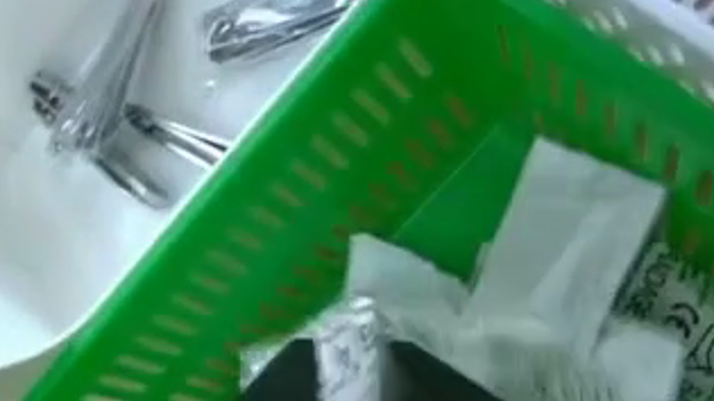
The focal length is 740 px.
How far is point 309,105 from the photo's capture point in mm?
162

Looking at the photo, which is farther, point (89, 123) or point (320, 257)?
point (89, 123)

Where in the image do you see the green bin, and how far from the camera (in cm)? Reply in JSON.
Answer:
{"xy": [230, 275], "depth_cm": 17.8}

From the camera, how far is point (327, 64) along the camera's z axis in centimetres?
15.9

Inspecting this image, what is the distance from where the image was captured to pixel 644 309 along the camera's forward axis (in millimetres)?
153

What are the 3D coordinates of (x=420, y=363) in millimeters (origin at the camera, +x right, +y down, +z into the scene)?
(8, 21, 95)

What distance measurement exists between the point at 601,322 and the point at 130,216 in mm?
157

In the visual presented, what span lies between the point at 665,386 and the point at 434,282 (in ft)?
0.19

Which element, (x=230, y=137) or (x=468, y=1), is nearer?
(x=468, y=1)

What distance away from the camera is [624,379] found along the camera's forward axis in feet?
0.46

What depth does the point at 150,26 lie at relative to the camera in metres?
0.26

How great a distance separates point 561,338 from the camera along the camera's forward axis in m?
0.15

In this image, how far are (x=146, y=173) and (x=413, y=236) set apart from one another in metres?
0.10

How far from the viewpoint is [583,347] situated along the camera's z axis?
0.484ft

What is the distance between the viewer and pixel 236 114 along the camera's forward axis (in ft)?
0.76

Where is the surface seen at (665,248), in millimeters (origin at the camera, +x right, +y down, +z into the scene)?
(62, 10, 155)

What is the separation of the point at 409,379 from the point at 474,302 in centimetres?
8.1

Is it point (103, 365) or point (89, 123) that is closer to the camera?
point (103, 365)
